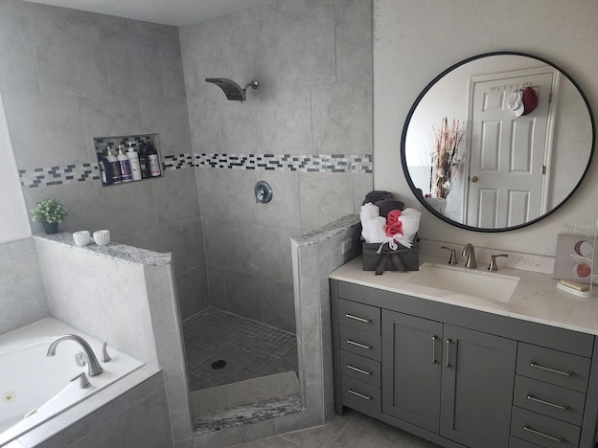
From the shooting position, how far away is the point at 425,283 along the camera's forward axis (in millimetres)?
2120

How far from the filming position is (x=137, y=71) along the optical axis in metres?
3.03

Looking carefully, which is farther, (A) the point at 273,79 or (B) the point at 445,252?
(A) the point at 273,79

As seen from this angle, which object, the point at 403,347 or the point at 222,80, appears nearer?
the point at 403,347

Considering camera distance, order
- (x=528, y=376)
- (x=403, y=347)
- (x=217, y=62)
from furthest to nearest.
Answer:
(x=217, y=62)
(x=403, y=347)
(x=528, y=376)

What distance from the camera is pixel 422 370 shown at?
1991 millimetres

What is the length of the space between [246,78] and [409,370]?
7.34ft

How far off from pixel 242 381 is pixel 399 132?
187cm

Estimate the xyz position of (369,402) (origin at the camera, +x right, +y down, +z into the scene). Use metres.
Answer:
(0.38, 0.98, 2.22)

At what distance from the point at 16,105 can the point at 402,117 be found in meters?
2.31

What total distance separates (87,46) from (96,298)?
1.69 m

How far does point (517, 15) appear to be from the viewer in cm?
195

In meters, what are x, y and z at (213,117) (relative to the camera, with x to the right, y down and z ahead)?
(-0.68, -0.85, 3.26)

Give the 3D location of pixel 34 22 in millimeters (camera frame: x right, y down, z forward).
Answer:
(-1610, -1225, 2485)

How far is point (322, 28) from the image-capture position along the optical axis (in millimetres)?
2549

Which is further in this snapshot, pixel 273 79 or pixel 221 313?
pixel 221 313

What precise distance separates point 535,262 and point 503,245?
0.17 meters

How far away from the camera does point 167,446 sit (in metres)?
2.10

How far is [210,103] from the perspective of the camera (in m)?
3.24

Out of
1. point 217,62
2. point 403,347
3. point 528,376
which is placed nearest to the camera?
point 528,376

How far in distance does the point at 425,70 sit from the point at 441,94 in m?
0.17

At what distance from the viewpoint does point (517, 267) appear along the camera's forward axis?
85.7 inches

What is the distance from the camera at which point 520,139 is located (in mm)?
2009
